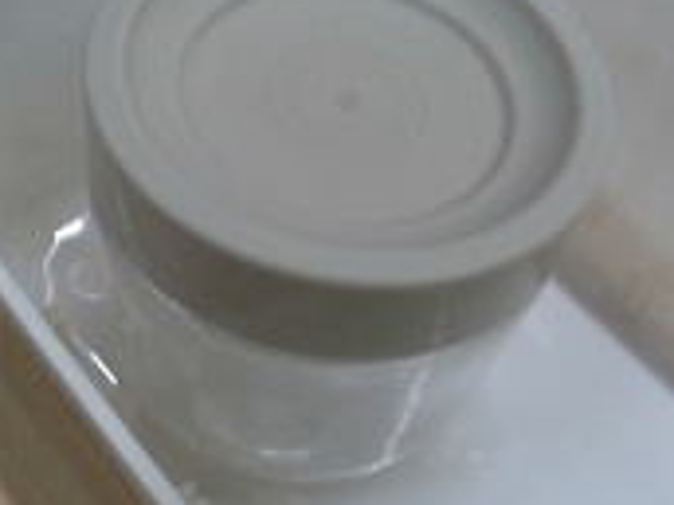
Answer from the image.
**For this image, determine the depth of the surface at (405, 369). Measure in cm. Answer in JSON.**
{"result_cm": 12.8}

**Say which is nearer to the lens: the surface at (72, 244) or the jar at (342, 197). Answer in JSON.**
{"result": "jar at (342, 197)"}

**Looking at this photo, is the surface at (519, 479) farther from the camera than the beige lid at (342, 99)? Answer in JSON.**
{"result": true}

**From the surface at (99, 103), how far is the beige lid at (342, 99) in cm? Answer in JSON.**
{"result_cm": 3.7}

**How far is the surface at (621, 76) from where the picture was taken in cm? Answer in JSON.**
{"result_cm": 19.9}

